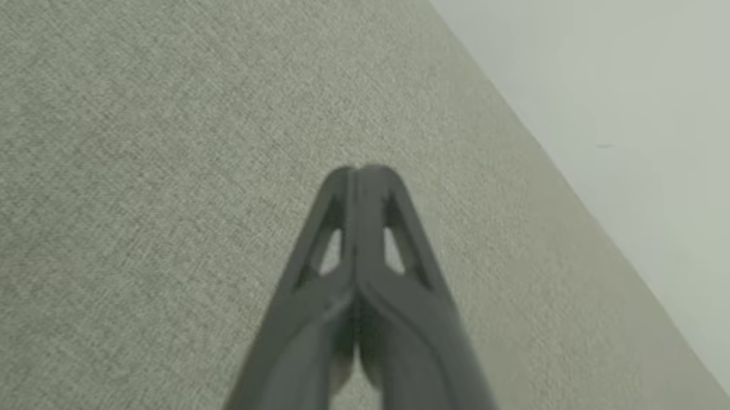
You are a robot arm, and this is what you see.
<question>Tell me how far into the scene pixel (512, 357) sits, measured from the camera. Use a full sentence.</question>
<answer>The camera is separated from pixel (512, 357) by 297 millimeters.</answer>
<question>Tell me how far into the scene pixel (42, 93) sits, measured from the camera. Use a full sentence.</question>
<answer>The camera is separated from pixel (42, 93) by 174 millimeters.</answer>
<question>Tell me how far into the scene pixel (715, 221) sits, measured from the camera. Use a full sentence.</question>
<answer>The camera is separated from pixel (715, 221) by 728 millimeters.</answer>
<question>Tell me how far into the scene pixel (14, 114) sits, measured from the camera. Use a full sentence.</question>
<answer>The camera is separated from pixel (14, 114) by 167 millimeters.</answer>
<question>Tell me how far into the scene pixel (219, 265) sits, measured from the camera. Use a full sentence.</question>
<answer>The camera is separated from pixel (219, 265) by 198 millimeters.</answer>
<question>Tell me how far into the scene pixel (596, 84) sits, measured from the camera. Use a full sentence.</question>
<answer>The camera is separated from pixel (596, 84) by 648 millimeters.</answer>
